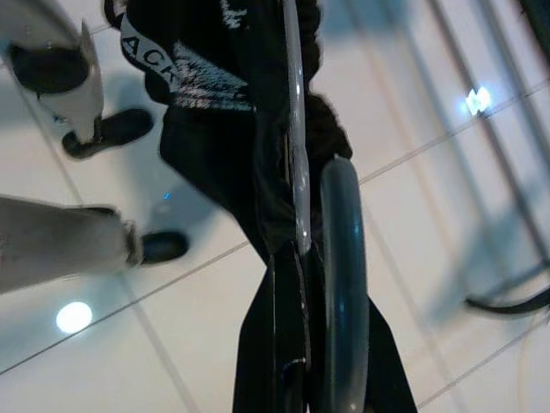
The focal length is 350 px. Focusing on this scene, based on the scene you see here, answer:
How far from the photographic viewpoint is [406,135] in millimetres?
842

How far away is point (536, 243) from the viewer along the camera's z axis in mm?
890

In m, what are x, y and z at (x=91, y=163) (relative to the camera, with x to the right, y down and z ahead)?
(-0.357, -0.084, 0.682)

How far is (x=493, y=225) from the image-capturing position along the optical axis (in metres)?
0.875

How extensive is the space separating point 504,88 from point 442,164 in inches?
10.03

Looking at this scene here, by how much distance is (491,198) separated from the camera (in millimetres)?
874

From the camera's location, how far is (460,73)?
0.857m

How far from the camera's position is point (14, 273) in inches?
9.48

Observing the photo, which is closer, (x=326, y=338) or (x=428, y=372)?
(x=326, y=338)

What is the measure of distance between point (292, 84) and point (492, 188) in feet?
3.062

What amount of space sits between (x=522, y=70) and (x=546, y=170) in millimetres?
260

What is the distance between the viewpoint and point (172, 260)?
719 mm

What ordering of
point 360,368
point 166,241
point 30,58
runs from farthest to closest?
point 166,241
point 30,58
point 360,368

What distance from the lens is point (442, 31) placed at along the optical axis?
33.40 inches

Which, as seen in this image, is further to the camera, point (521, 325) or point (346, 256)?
point (521, 325)

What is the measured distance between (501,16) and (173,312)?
41.19 inches

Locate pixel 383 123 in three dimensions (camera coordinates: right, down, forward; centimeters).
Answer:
(25.9, -19.9, 83.4)
